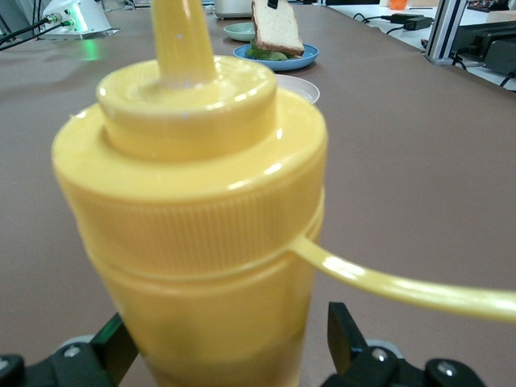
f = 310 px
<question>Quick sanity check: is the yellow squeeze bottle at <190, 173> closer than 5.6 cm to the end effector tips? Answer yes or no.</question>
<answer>no</answer>
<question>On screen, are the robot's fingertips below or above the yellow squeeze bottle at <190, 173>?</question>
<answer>below</answer>
